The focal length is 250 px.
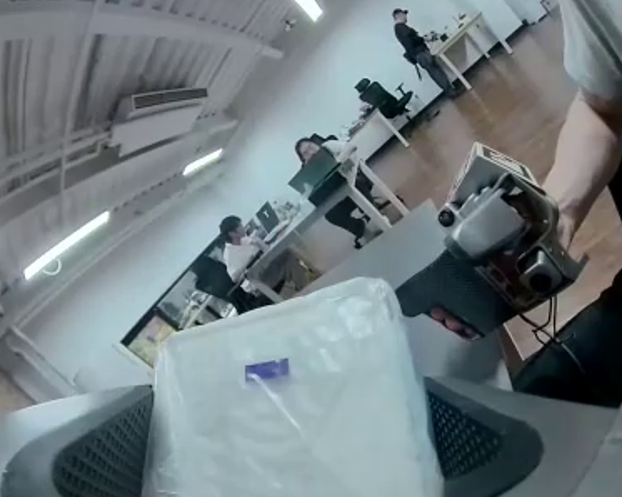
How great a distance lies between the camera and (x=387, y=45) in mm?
3526

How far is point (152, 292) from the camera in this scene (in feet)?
11.093

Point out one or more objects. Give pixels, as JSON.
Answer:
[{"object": "tissue pack", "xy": [295, 426]}]

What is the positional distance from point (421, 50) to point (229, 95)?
3278mm

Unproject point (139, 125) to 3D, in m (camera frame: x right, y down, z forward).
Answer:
(-1.732, -1.296, 2.079)

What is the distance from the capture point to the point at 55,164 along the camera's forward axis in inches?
56.47

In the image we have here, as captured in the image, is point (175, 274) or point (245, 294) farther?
point (175, 274)

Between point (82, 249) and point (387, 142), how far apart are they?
15.864 feet

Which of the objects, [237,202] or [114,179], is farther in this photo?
[237,202]

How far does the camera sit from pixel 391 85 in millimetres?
3807

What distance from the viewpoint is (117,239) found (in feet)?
9.454

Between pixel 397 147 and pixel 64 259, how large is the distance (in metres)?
4.889

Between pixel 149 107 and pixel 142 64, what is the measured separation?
1.472 feet

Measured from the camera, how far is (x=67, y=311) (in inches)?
94.31

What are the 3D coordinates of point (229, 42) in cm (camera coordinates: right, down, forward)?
(-88.1, -245.0, 237.7)

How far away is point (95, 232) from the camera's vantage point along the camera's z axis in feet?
8.879

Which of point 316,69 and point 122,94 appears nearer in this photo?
point 122,94

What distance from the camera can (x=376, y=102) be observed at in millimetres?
3721
